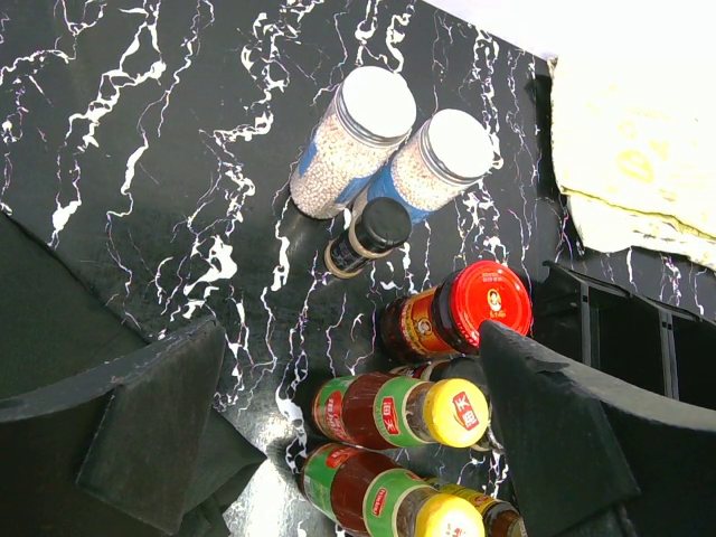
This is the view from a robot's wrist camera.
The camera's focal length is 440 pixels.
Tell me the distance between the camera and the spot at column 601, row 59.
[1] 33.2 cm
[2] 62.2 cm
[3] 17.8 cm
2
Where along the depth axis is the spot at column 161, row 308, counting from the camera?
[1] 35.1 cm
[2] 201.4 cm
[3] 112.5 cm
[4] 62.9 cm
1
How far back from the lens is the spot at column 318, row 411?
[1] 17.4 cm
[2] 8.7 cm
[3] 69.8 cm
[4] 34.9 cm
4
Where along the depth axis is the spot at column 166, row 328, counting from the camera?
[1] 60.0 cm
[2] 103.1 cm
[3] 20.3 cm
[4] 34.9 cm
4
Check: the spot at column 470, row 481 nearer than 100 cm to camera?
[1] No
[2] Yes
2
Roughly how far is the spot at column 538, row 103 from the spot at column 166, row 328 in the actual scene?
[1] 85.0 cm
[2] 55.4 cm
2
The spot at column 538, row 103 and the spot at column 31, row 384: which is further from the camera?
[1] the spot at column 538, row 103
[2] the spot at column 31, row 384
1
